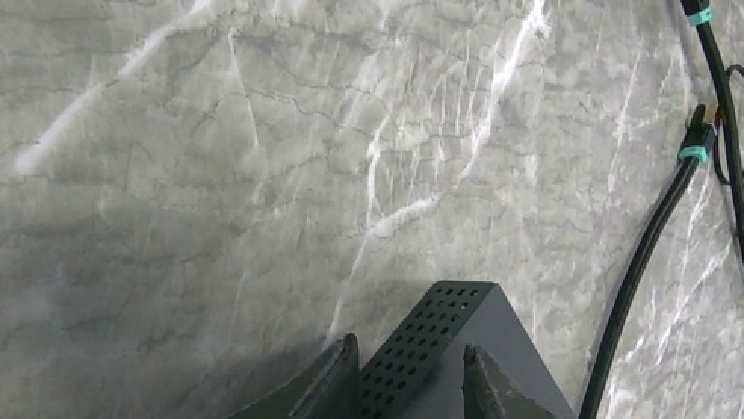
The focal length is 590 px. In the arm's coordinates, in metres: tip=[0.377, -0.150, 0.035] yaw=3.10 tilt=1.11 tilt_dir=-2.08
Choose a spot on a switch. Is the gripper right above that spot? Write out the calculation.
Switch: at (443, 357)
Where the gripper would land: (356, 350)
Error right in the picture ~ 0.015 m
Error up in the picture ~ -0.001 m
Picture right, in the arm's axes = (cos(yaw), sin(yaw)) = (cos(3.10), sin(3.10)) = (-0.999, 0.042)
Picture up, in the arm's axes = (-sin(yaw), cos(yaw)) = (-0.042, -0.999)
Move = error right * picture right + error up * picture up = 0.015 * (-0.999, 0.042) + (-0.001) * (-0.042, -0.999) = (-0.015, 0.002) m
Target = tip + move = (0.377, -0.150) + (-0.015, 0.002) = (0.362, -0.148) m
Length of the move = sqrt((-0.015)**2 + 0.002**2) = 0.015 m
Lined up (within 0.02 m)? 0.015 < 0.02, so yes
